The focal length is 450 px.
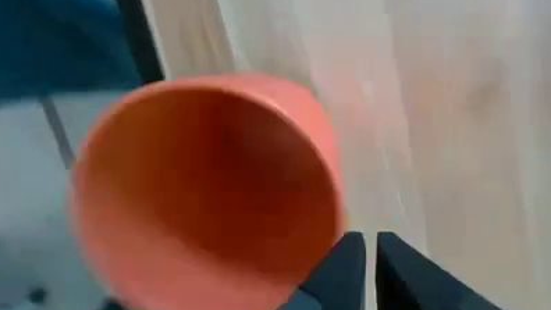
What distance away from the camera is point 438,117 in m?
0.190

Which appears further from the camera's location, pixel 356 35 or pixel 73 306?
pixel 73 306

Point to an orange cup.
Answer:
(208, 203)

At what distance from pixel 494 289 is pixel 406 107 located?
0.311 feet

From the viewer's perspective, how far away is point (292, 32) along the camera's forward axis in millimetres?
217

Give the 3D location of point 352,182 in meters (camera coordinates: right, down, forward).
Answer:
(0.039, 0.014, 0.223)

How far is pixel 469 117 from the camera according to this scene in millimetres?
183

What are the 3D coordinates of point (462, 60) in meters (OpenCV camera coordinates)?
(0.076, -0.039, 0.178)

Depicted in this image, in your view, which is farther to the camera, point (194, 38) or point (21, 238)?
point (21, 238)

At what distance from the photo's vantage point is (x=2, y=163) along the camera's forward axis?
1.848 metres

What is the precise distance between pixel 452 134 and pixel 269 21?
0.102 meters

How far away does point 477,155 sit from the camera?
0.185 metres

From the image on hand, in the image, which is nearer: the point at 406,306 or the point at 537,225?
the point at 406,306

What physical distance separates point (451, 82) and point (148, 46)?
0.564ft

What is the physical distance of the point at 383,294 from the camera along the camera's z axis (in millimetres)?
89

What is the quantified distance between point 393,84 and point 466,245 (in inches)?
3.23

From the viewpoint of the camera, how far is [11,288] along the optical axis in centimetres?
212.2

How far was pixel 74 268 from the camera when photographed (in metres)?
1.818
